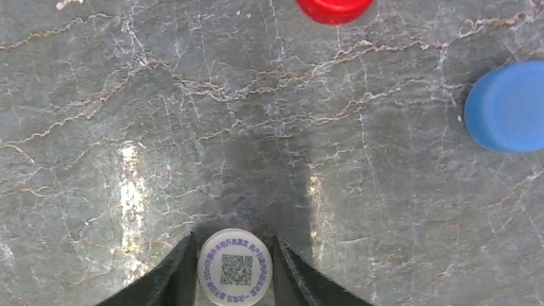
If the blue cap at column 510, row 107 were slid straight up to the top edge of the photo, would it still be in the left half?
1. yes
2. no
2.
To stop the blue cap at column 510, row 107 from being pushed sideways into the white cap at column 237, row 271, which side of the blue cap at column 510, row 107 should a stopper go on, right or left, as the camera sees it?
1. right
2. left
2.
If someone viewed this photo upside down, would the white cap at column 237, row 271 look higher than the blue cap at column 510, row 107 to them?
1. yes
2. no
1.
